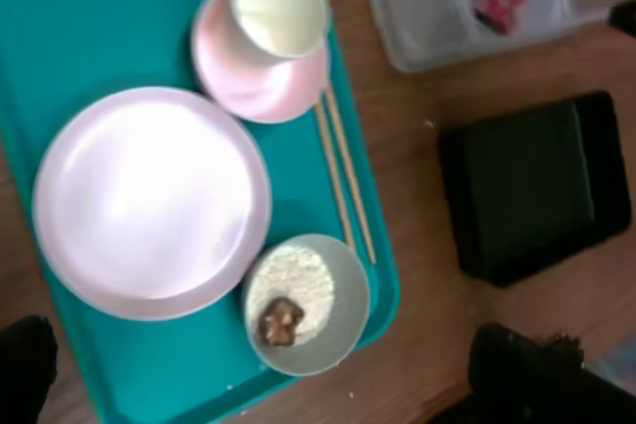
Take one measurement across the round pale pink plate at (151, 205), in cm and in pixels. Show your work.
Actual size ≈ 18.4 cm
Opposite edges: (53, 140), (247, 266)
Apparent size = √((247 - 53)² + (266 - 140)²) = 231 px
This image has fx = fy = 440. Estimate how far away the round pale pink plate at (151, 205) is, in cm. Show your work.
Depth = focal length · actual size / apparent size = 440 · 18.4 / 231 = 35.0 cm
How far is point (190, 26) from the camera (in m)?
0.383
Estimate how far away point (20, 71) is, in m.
0.330
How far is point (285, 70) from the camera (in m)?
0.370
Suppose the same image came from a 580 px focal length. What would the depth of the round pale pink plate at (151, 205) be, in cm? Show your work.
Depth = focal length · actual size / apparent size = 580 · 18.4 / 231 = 46.2 cm
